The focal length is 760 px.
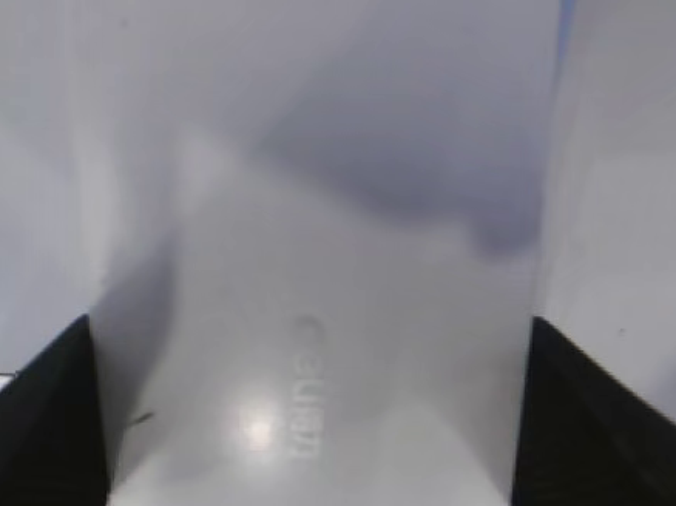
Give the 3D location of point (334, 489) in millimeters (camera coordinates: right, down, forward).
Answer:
(-1, 35, 115)

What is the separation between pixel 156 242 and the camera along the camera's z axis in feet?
0.32

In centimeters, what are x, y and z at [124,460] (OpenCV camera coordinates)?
(-3.1, 3.0, 11.3)

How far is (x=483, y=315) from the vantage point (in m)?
0.10

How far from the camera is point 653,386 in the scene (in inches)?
9.70

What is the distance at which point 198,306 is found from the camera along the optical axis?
101mm

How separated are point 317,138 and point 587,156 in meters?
0.13

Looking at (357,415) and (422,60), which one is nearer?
(422,60)

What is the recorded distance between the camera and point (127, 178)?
94mm

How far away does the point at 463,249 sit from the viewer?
0.324ft

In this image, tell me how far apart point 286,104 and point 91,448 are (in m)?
0.06

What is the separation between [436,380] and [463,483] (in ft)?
0.06

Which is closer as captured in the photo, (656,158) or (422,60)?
(422,60)

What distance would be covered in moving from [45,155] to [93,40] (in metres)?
0.12

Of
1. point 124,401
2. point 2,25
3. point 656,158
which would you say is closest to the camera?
point 124,401

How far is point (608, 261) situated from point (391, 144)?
5.85 inches

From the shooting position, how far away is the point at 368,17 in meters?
0.09

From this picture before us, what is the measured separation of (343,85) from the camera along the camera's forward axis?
0.09m

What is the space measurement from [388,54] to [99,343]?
0.06 metres

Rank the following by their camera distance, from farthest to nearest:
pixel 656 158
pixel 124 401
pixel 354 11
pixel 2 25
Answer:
pixel 656 158, pixel 2 25, pixel 124 401, pixel 354 11

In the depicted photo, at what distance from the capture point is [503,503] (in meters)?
0.12

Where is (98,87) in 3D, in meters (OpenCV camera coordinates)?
(-0.029, -0.020, 0.090)

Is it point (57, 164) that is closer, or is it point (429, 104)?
point (429, 104)
